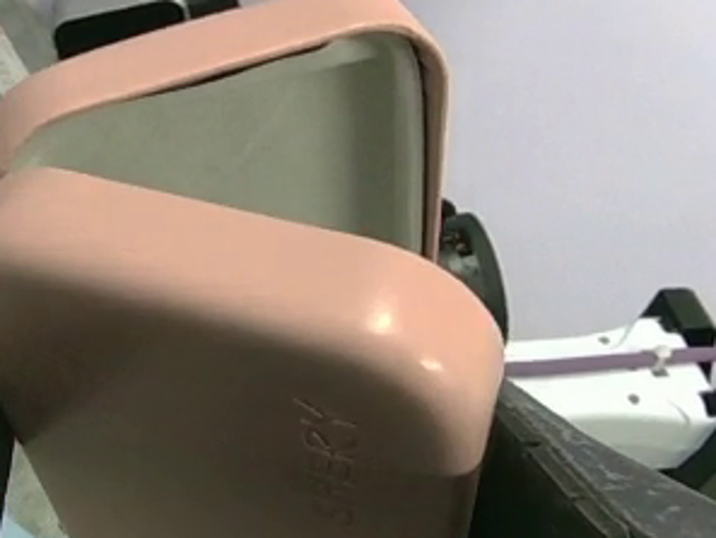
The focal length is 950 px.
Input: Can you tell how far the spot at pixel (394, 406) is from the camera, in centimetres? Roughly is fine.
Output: I'd say 10 centimetres.
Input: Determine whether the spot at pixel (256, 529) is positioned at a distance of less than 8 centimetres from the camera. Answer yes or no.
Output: no
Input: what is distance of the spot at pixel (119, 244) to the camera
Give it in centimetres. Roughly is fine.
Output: 10 centimetres or so.
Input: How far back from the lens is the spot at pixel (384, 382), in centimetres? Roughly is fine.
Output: Approximately 10 centimetres.
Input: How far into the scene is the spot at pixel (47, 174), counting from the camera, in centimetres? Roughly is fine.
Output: Roughly 11 centimetres.
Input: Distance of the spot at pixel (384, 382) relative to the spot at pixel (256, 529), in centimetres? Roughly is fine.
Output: Looks like 5 centimetres.
